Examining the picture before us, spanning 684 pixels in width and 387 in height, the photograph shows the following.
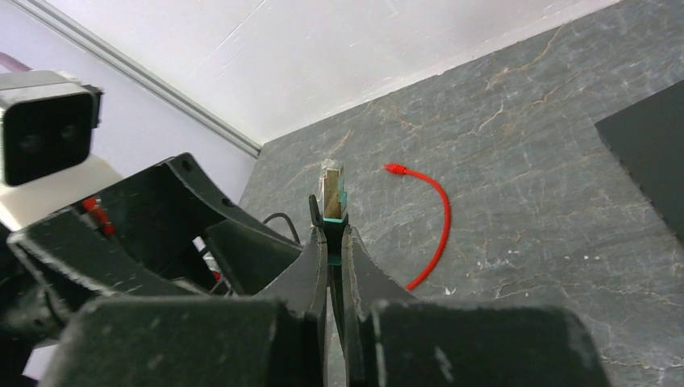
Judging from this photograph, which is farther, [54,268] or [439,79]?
[439,79]

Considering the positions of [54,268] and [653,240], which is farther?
[653,240]

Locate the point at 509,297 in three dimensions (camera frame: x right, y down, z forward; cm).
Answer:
(15.0, 9.1, 30.7)

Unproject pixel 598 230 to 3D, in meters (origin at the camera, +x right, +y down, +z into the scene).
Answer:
(0.212, 0.029, 0.283)

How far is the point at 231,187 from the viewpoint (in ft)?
2.965

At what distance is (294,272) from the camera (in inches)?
3.67

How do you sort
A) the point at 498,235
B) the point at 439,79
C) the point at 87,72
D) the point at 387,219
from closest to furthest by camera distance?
the point at 498,235, the point at 387,219, the point at 439,79, the point at 87,72

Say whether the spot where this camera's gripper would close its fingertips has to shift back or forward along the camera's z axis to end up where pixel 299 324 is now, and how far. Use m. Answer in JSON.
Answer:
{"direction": "back", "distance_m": 0.106}

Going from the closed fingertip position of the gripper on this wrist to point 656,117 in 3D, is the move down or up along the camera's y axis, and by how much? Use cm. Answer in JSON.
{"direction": "up", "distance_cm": 7.8}

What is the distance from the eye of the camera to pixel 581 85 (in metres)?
0.356

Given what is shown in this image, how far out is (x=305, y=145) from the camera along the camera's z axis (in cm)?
73.0

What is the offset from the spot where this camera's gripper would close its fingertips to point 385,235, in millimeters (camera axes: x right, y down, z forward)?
(59, 35, 298)

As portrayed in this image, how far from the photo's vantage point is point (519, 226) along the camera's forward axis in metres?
0.332

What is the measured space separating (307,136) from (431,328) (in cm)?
72.8

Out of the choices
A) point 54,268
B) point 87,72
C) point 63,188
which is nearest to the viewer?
point 54,268

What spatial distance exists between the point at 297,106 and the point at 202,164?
0.297m

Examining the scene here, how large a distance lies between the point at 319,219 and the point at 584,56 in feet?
1.272

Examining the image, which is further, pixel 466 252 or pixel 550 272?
pixel 466 252

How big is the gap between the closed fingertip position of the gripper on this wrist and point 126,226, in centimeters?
11.0

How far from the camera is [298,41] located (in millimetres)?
579

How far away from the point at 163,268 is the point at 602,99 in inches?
15.73

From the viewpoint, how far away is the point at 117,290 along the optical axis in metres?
0.136

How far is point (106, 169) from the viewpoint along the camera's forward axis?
0.190 metres

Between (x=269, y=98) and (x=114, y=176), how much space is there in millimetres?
587

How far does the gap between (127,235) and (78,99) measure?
0.224ft

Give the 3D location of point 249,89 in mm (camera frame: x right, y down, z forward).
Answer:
(-191, -221, 733)

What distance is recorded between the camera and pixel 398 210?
454 millimetres
